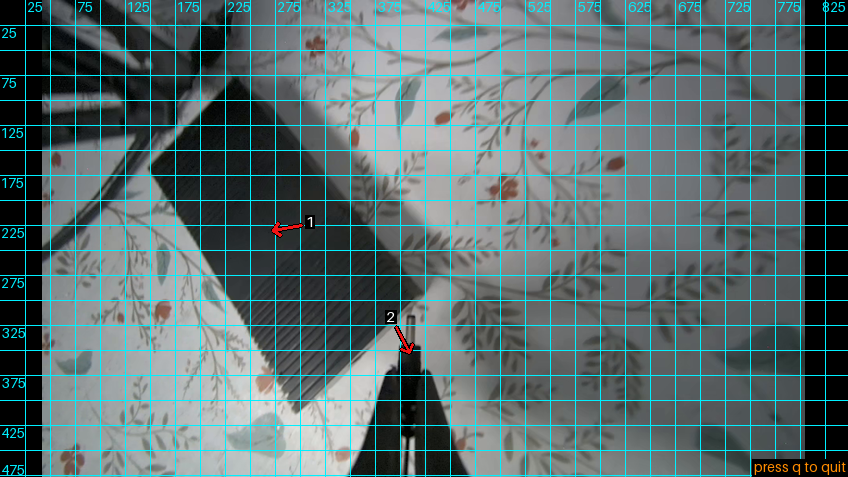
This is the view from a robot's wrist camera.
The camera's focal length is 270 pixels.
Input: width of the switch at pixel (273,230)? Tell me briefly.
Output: I'd put it at 2.6 inches.
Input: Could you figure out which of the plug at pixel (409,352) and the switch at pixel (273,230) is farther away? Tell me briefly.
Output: Probably the switch.
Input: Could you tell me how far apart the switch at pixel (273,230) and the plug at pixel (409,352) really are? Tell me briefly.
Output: Straight line: 3.1 inches.
